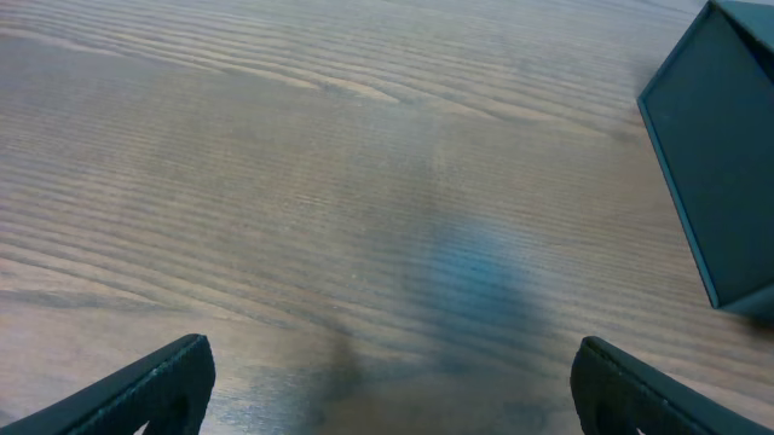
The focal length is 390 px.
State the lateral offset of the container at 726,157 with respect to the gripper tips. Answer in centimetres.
That's 19.4 centimeters to the right.
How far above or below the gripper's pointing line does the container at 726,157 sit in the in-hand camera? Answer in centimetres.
A correction of 0.5 centimeters up.
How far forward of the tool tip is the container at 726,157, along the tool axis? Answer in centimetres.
I'd say 14.7 centimeters.
